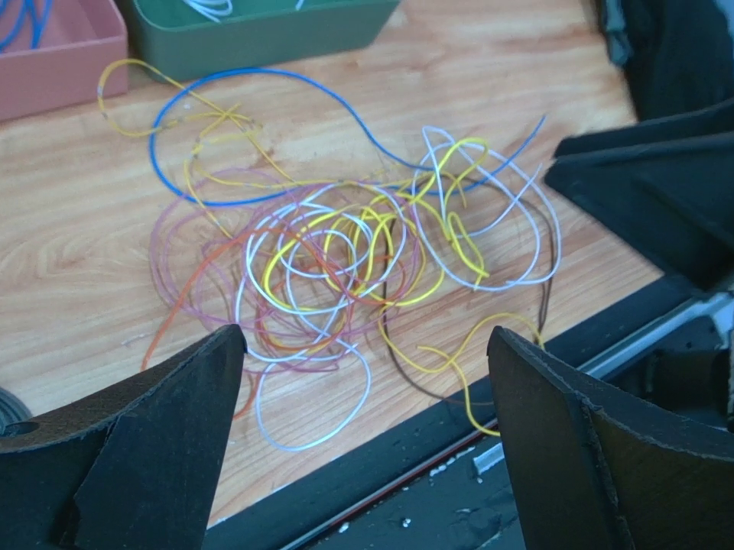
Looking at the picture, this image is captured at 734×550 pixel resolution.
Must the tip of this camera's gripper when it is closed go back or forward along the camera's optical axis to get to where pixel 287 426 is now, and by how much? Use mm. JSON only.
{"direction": "forward", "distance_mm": 162}

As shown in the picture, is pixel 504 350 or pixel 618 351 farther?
pixel 618 351

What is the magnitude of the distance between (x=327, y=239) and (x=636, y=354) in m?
0.296

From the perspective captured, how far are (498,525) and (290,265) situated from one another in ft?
0.776

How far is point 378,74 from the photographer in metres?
0.393

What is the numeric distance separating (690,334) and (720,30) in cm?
31.9

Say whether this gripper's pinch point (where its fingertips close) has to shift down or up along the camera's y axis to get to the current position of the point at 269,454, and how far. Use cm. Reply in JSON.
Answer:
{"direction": "down", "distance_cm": 9.0}

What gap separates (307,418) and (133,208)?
0.556 ft

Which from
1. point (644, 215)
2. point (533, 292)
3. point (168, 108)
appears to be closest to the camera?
point (644, 215)

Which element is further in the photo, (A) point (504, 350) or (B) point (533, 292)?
(B) point (533, 292)

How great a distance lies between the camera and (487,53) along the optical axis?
0.444 meters

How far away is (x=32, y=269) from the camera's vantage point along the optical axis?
0.900ft

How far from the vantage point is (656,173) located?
7.68 inches

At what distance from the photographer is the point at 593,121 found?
482 mm

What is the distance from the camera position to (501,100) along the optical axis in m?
0.438

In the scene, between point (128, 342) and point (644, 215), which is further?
point (128, 342)

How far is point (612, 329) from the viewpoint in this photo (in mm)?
448

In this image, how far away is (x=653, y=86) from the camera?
0.491 meters

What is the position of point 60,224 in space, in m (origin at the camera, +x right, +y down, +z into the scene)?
(-0.176, -0.029, 0.284)

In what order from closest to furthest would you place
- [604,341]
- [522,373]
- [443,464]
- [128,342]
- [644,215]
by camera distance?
[522,373] < [644,215] < [128,342] < [443,464] < [604,341]

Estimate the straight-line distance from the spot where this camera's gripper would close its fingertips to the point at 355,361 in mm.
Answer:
193

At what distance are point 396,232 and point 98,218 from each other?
0.197m

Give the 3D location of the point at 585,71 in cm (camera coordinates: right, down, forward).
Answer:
(21.7, -20.2, 49.1)

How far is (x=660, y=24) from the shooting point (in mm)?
480

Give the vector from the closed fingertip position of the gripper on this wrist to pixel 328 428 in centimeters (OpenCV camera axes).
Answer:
(-2.5, 8.0, 17.2)

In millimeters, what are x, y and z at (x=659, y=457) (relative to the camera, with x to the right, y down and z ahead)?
(37, 23, 62)

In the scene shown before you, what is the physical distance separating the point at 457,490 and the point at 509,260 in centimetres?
18.2
